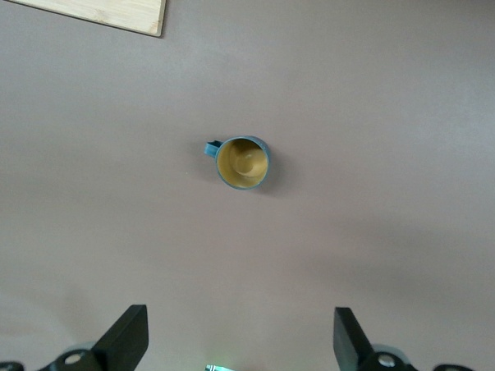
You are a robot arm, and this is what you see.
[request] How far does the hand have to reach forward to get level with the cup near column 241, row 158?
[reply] 42.9 centimetres.
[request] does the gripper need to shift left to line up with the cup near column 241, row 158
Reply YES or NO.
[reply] YES.
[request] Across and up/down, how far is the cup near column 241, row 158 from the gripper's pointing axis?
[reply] Left by 2.7 centimetres, then up by 8.4 centimetres.
